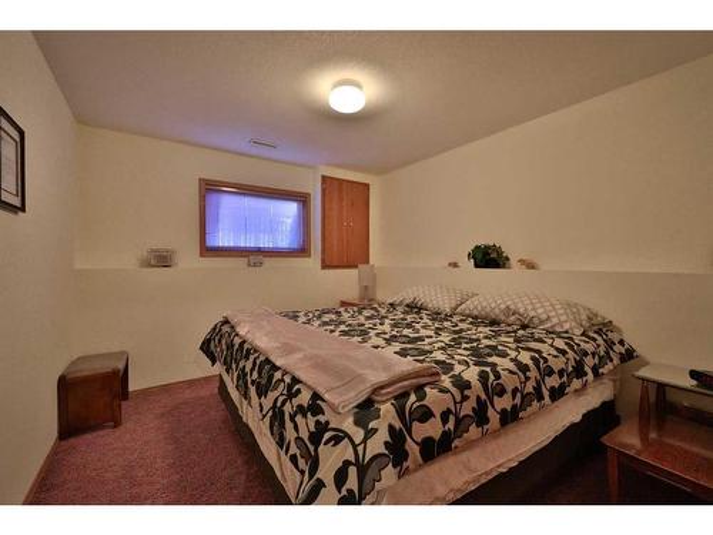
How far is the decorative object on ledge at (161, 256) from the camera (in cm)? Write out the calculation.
Opposite edges: (145, 257), (175, 258)
True span ≈ 28.9 cm
Span in the image = √((175 − 145)² + (258 − 257)²) = 30 px
Focal length ≈ 300 px
Distance from the camera = focal length × true span ÷ span in the image = 300 × 28.9 ÷ 30 = 289.0 cm
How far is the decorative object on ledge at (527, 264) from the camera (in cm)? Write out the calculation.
Opposite edges: (516, 262), (539, 266)
True span ≈ 19.8 cm
Span in the image = √((539 − 516)² + (266 − 262)²) = 23 px
Distance from the camera = focal length × true span ÷ span in the image = 300 × 19.8 ÷ 23 = 258.3 cm
